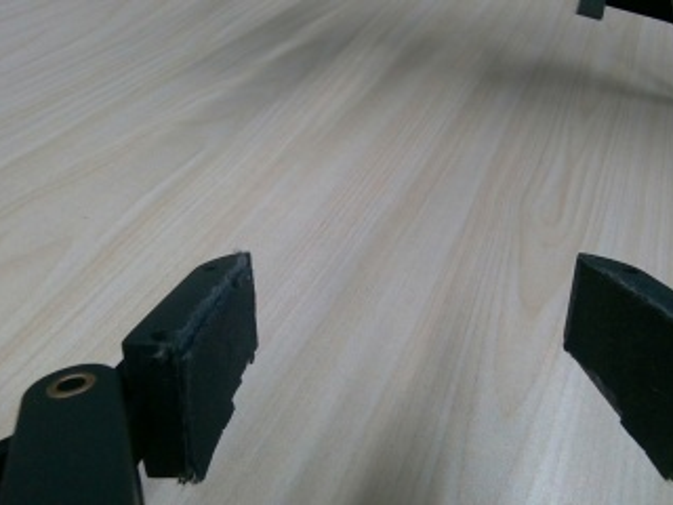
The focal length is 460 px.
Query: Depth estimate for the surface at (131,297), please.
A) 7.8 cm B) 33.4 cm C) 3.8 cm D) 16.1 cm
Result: D) 16.1 cm
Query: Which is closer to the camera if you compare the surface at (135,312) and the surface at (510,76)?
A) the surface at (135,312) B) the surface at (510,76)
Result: A) the surface at (135,312)
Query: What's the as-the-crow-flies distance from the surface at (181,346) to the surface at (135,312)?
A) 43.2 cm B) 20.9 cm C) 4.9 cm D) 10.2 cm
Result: D) 10.2 cm
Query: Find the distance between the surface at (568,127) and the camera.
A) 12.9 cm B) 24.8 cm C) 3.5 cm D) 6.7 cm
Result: B) 24.8 cm
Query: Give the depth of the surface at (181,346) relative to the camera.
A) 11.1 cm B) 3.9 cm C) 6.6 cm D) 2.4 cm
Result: C) 6.6 cm
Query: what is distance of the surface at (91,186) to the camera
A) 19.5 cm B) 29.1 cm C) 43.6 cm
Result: A) 19.5 cm
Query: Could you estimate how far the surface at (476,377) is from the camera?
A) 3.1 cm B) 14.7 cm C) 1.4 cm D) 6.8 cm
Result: B) 14.7 cm
